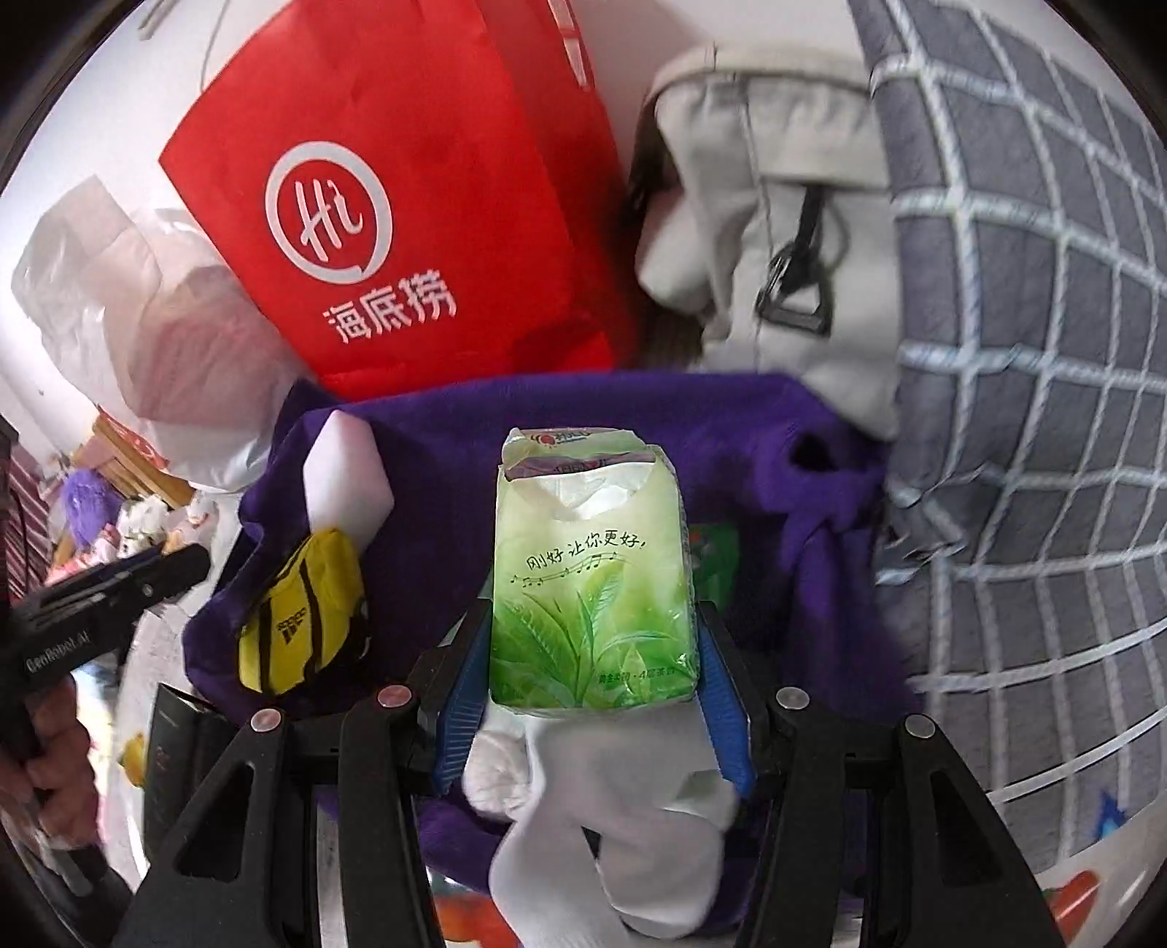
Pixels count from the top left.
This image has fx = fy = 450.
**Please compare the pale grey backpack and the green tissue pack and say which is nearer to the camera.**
green tissue pack

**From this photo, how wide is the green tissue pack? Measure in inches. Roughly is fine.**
2

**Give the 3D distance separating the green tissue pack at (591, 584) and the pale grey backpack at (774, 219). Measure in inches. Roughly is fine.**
6

